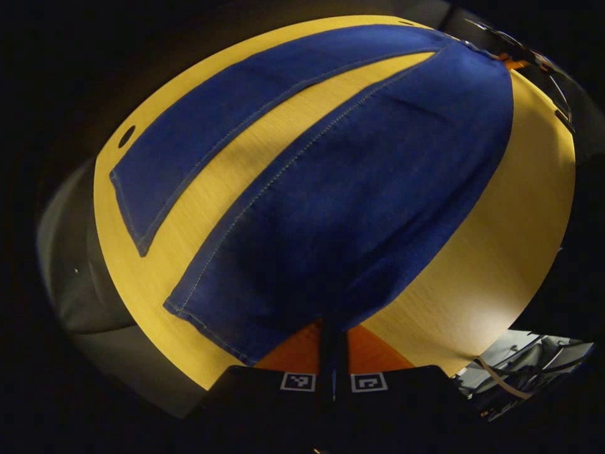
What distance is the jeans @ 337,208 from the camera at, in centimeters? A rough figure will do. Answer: Looks like 14 centimeters.
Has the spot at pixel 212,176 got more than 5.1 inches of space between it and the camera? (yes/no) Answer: Yes
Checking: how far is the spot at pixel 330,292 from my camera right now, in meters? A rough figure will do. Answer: Its depth is about 0.14 meters.
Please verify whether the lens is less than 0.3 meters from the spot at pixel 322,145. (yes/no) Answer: Yes
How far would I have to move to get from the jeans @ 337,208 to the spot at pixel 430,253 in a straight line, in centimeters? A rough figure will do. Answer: About 8 centimeters apart.
